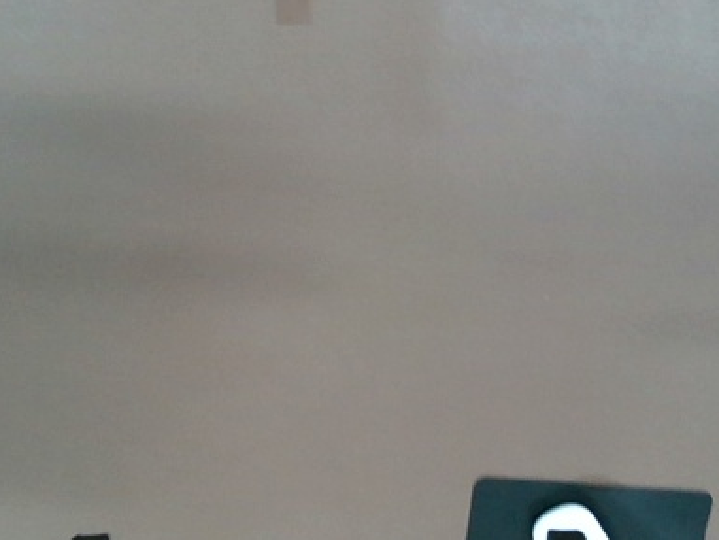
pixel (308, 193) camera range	53 centimeters
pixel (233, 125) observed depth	52 centimeters
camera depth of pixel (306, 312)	56 centimeters
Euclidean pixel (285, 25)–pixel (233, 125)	8 centimeters
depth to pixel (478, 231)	54 centimeters
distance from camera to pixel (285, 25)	50 centimeters
